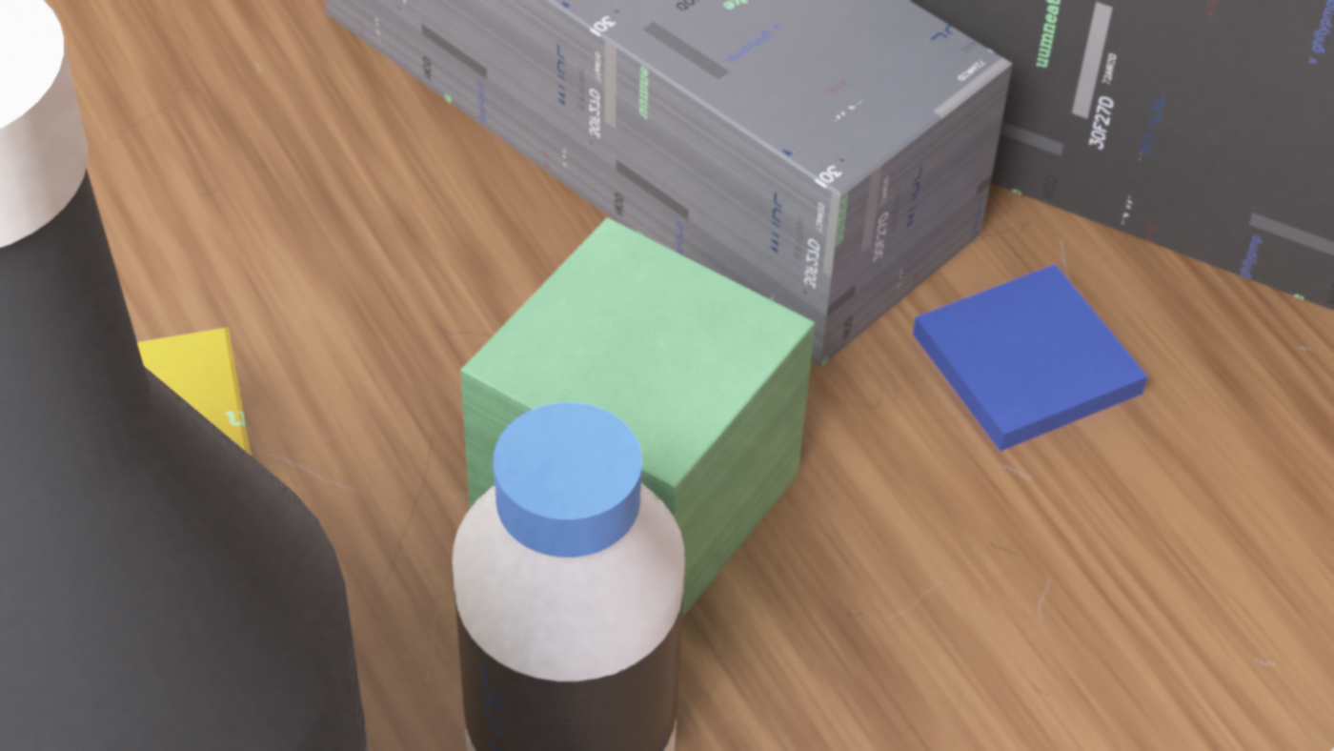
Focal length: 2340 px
The distance from the camera to the tile @ (x=1028, y=356) is 62.7 centimetres.
From where the picture was taken, the bottle @ (x=569, y=593) is about 47.7 centimetres away.
Along the camera's viewing axis, the block @ (x=660, y=375) is 54.9 centimetres out.
In this image, the depth of the point at (x=820, y=359) is roughly 62.9 centimetres.
In this photo, of the point at (x=394, y=59) and the point at (x=728, y=540), the more distant one is the point at (x=394, y=59).
